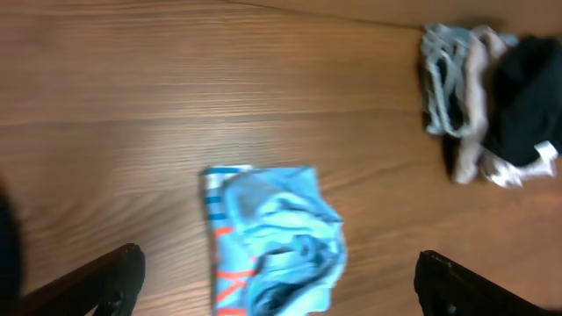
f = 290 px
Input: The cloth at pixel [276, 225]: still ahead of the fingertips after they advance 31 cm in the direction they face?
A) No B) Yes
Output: A) No
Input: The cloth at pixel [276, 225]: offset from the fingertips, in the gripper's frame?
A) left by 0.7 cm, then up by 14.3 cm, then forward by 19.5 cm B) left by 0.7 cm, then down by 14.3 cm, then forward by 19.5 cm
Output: B) left by 0.7 cm, then down by 14.3 cm, then forward by 19.5 cm
